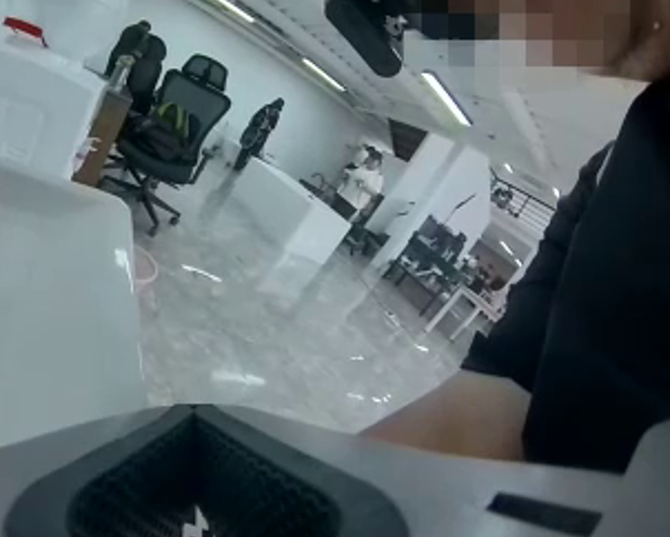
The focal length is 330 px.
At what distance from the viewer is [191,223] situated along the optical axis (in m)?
2.593

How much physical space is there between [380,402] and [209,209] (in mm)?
2293

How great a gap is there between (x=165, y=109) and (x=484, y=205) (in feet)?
20.482

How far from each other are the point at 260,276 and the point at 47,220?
2.537 metres

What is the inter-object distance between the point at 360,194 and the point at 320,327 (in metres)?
2.620

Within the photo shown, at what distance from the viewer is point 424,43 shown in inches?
156.07

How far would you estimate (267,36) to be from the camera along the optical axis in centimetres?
497.5

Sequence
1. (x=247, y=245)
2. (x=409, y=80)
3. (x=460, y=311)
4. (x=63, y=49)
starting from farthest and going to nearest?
(x=460, y=311), (x=409, y=80), (x=247, y=245), (x=63, y=49)

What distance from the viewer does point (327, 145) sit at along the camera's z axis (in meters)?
5.878

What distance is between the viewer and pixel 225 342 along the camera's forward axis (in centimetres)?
170.6

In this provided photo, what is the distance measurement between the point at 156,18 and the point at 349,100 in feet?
11.974

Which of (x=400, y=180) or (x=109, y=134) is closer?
(x=109, y=134)

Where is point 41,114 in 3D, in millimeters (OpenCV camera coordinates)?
(-523, -301, 421)

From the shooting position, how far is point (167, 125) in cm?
191.7

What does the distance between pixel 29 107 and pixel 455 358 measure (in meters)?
5.129

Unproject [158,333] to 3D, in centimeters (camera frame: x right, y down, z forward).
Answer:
(-78.0, 31.8, 137.2)

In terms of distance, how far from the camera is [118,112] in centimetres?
121.3

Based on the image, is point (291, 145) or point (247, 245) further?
point (291, 145)

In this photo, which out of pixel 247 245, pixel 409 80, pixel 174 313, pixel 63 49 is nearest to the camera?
pixel 63 49

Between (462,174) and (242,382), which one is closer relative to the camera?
(242,382)

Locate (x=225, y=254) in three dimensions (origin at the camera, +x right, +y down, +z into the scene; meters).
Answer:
(-0.853, -0.111, 2.573)

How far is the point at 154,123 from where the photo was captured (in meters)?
1.801

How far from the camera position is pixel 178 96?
82.39 inches
